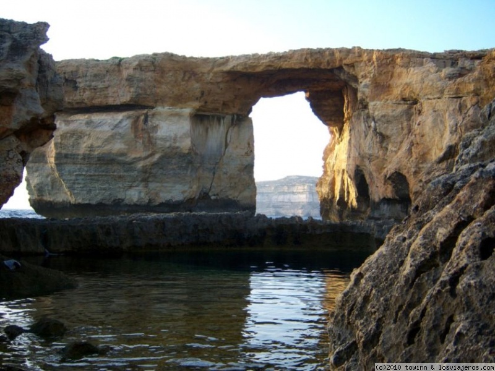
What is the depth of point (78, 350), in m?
6.340
